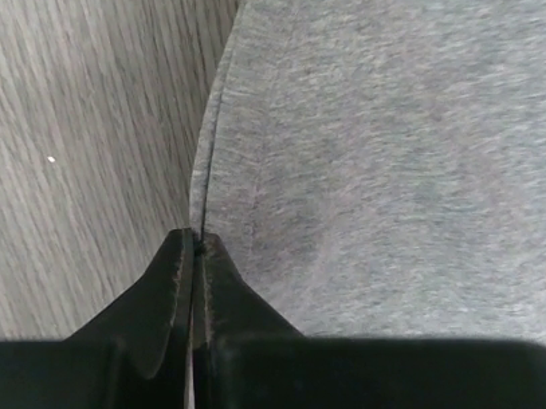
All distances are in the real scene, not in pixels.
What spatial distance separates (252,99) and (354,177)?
38 millimetres

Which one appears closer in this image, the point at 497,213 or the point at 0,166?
the point at 0,166

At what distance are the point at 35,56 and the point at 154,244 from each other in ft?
0.212

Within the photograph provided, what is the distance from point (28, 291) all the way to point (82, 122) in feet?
0.187

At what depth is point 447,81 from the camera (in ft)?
0.543

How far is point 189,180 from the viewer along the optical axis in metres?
0.168

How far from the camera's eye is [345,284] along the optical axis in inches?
7.38

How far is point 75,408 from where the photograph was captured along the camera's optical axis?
0.033 m

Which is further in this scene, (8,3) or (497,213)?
(497,213)

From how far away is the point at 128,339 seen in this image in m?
0.079

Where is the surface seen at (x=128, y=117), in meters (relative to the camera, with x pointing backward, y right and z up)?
(-0.156, -0.040, 0.024)

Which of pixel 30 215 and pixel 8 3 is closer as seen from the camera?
pixel 8 3

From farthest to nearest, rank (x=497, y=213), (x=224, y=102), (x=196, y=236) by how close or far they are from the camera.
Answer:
1. (x=497, y=213)
2. (x=224, y=102)
3. (x=196, y=236)

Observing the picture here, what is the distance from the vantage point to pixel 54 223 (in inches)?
6.47

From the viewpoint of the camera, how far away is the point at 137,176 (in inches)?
6.45

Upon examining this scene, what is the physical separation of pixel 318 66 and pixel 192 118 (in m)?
0.037

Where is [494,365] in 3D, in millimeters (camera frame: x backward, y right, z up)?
(-36, 13, -9)

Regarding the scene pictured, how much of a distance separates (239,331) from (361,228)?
0.102 metres

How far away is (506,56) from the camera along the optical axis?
6.55 inches

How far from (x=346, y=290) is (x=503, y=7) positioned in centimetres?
9.3

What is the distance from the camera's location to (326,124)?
0.537 feet

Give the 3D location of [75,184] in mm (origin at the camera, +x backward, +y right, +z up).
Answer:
(-161, -57, 6)

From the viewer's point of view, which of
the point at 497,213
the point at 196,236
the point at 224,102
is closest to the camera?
the point at 196,236
